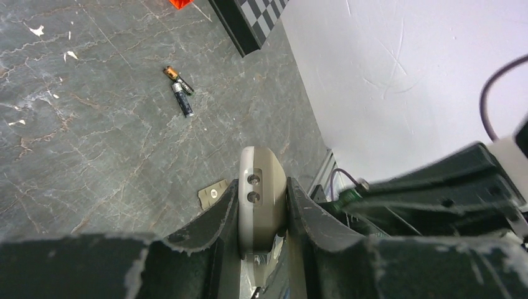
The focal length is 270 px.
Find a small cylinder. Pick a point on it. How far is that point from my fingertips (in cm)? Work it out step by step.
Where the fingertips would meet: pixel (264, 184), depth ≈ 14.9 cm
Small cylinder: pixel (183, 104), depth ≈ 31.6 cm
Ahead = object depth - fingertip depth = 31.6 - 14.9 = 16.7 cm
Right of the fingertips ≈ -9.7 cm
Down from the fingertips ≈ -7.3 cm
Distance = √(ahead² + right² + down²) = √(16.7² + (-9.7)² + (-7.3)²) = 20.6 cm
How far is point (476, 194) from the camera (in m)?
0.20
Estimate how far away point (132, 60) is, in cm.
27.5
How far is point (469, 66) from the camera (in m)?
0.63
